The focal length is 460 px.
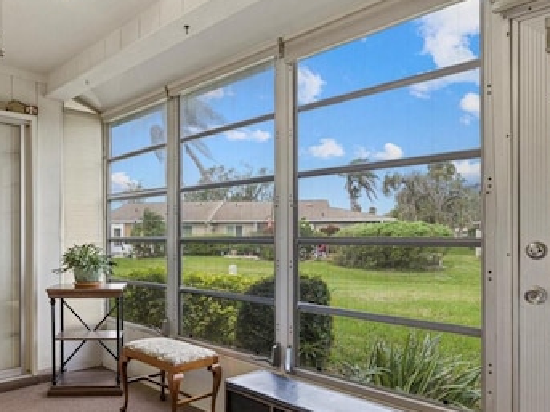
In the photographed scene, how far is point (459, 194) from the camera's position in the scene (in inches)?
91.0

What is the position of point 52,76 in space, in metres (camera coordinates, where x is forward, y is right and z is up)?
(3.68, -1.89, 1.11)

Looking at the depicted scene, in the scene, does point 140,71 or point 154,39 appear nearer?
point 154,39

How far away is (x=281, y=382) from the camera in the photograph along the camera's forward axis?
250 cm

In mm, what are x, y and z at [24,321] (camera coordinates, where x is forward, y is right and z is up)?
(3539, -2113, -978)

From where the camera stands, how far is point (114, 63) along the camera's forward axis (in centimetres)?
312

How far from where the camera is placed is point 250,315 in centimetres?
308

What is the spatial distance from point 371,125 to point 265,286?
3.84 ft

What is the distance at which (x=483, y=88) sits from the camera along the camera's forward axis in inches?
87.9

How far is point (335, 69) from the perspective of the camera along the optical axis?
9.05 ft

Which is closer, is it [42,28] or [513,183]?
[513,183]

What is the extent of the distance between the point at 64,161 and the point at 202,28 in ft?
6.52

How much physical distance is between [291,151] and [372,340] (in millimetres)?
1171

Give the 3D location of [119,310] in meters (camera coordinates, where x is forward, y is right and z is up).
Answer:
(3.46, -1.24, -0.83)

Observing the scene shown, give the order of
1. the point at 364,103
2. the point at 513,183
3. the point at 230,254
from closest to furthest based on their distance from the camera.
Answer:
the point at 513,183
the point at 364,103
the point at 230,254

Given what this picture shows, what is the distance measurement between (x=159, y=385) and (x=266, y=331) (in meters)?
1.16

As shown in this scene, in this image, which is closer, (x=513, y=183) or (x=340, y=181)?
(x=513, y=183)

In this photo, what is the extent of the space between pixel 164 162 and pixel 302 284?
5.32 feet

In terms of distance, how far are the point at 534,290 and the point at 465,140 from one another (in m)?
0.70

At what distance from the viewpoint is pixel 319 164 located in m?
2.78

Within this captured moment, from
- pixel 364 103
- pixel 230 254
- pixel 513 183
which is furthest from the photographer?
pixel 230 254

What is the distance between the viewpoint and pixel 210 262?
3358 millimetres

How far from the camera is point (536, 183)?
6.79 feet
